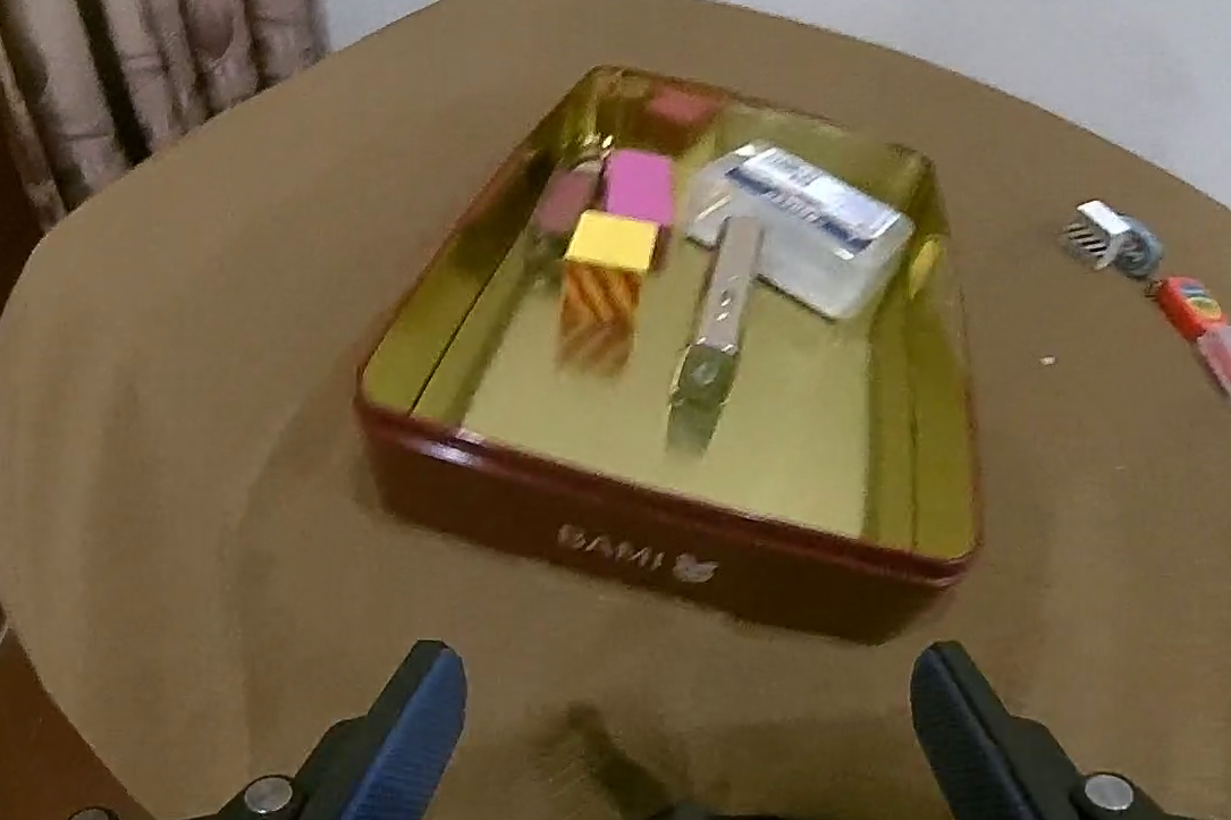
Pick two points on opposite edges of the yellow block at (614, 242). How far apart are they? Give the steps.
Physical span ≈ 3.0 cm
Edge pixels: (573, 234), (655, 250)
Apparent span = sqrt((655 - 573)^2 + (250 - 234)^2) = 84 px
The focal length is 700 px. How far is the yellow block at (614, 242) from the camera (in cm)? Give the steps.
Distance = focal length * physical span / apparent span = 700 * 3.0 / 84 = 25.0 cm
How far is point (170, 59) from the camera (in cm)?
50.2
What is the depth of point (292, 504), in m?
0.195
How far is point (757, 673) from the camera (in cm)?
19.3
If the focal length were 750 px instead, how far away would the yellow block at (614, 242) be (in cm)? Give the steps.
Distance = focal length * physical span / apparent span = 750 * 3.0 / 84 = 26.8 cm
